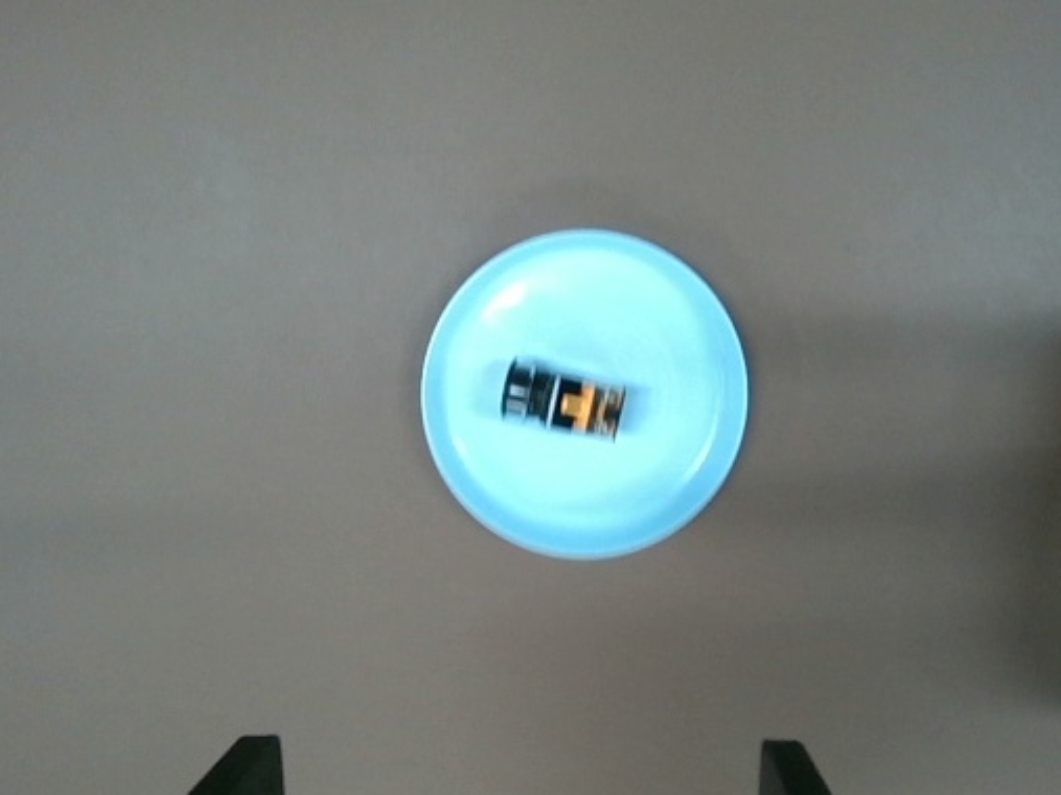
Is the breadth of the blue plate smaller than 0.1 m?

No.

